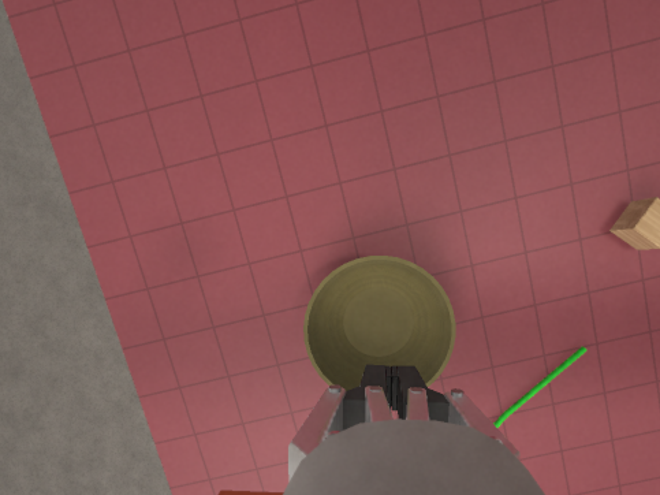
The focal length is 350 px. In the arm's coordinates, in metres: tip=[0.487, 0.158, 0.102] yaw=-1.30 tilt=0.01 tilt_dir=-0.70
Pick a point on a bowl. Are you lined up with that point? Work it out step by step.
Bowl: at (379, 320)
Spot straight below the gripper: (381, 325)
Offset right in the image ≈ -0.003 m
Offset up in the image ≈ 0.004 m
Image right, in the arm's axes = (cos(yaw), sin(yaw)) = (cos(-1.30), sin(-1.30)) = (0.267, -0.964)
Image up, in the arm's axes = (-sin(yaw), cos(yaw)) = (0.964, 0.267)
Move = offset right × image right + offset up × image up = -0.003 × (0.267, -0.964) + 0.004 × (0.964, 0.267) = (0.003, 0.004) m
New position = tip + move = (0.487, 0.158) + (0.003, 0.004) = (0.490, 0.162) m
Distance to move = √(0.003² + 0.004²) = 0.005 m
Lined up (within 0.02 m)? 0.005 < 0.02, so yes
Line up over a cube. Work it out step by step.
Cube: at (648, 223)
Spot straight below the gripper: (381, 325)
Offset right in the image ≈ 0.191 m
Offset up in the image ≈ 0.086 m
Image right, in the arm's axes = (cos(yaw), sin(yaw)) = (cos(-1.30), sin(-1.30)) = (0.267, -0.964)
Image up, in the arm's axes = (-sin(yaw), cos(yaw)) = (0.964, 0.267)
Move = offset right × image right + offset up × image up = 0.191 × (0.267, -0.964) + 0.086 × (0.964, 0.267) = (0.134, -0.161) m
New position = tip + move = (0.487, 0.158) + (0.134, -0.161) = (0.621, -0.003) m
Distance to move = √(0.134² + (-0.161)²) = 0.209 m
Lined up before moving (within 0.02 m)? 0.209 ≥ 0.02, so no
